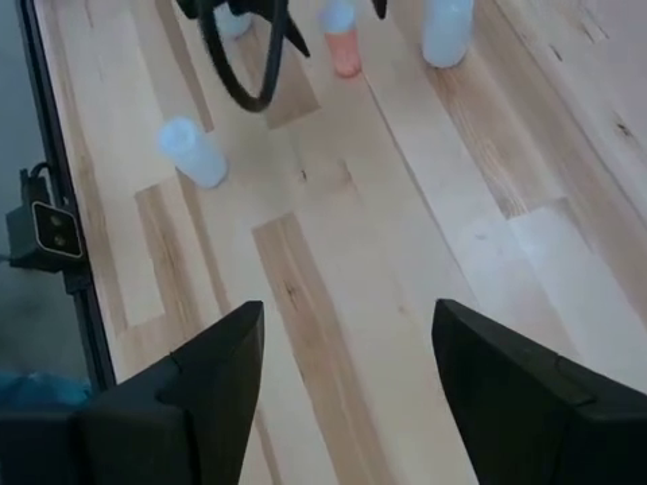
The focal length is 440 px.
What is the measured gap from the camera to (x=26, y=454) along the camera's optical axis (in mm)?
35

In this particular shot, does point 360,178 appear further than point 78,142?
No

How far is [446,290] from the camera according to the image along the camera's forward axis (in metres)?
0.308

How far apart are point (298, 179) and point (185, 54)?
177mm

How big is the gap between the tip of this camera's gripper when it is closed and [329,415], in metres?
0.216

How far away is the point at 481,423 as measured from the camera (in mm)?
82

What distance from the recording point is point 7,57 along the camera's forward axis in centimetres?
151.5

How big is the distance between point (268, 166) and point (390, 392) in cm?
19.8

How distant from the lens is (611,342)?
0.922 ft

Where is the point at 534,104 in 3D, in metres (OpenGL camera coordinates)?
(0.158, 0.103, -0.331)

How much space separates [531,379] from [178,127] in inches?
11.84

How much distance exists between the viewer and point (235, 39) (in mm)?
399

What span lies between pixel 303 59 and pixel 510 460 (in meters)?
0.366

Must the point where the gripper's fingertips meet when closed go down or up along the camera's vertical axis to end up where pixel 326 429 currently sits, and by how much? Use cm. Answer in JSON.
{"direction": "down", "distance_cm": 10.9}

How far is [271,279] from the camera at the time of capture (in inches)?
13.12

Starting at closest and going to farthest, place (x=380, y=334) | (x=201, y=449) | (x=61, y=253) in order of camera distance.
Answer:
(x=201, y=449), (x=380, y=334), (x=61, y=253)

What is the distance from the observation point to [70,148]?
0.404 m

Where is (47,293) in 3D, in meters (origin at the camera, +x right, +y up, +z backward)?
(-0.816, -0.150, -1.251)

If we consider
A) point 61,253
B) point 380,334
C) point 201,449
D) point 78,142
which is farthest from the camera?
point 78,142

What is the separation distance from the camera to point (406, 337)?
30.5 cm

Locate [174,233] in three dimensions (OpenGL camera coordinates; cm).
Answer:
(-12.4, 0.7, -35.9)

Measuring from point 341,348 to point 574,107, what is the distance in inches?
9.65

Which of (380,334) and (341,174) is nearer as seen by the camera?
(380,334)

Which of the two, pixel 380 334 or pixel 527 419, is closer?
pixel 527 419

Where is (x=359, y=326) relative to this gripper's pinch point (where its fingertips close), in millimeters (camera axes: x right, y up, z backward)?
(19, -41, -203)

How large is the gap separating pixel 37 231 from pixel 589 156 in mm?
408

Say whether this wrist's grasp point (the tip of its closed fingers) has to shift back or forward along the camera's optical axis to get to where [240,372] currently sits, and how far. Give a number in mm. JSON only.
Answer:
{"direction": "back", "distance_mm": 27}
